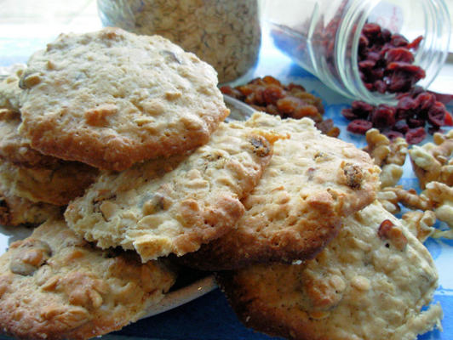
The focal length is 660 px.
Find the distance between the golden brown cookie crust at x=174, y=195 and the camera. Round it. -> About 23 centimeters.
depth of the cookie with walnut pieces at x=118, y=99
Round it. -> About 24 centimeters.
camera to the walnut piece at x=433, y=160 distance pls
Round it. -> About 30 centimeters.
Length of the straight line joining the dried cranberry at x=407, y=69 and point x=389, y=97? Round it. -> About 2 centimeters.
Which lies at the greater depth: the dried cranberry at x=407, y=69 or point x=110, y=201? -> The dried cranberry at x=407, y=69.
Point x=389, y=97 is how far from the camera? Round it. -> About 37 centimeters.
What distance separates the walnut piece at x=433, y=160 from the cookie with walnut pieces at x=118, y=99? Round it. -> About 15 centimeters.
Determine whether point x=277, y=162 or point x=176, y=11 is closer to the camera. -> Point x=277, y=162.
